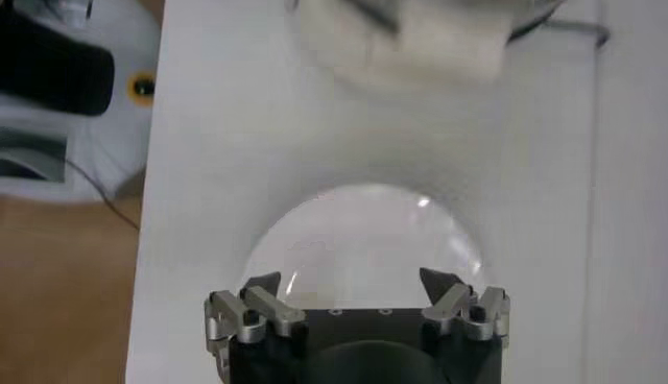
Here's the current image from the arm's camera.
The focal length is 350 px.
Report the depth value at the plate at pixel <365, 235>. [centimeters]
41.9 centimetres
I need to know: is the spot at pixel <308, 43> over 22 centimetres from the camera?
Yes
Give me the range from the camera to the spot at pixel <167, 152>. [centimeters]
38.6 centimetres
In this image, which is closer: the spot at pixel <95, 330> or the spot at pixel <373, 125>?
The spot at pixel <373, 125>
Judging from the image, how far is the spot at pixel <386, 207> from the plate at pixel <365, 235>? [centimeters]
4.2 centimetres
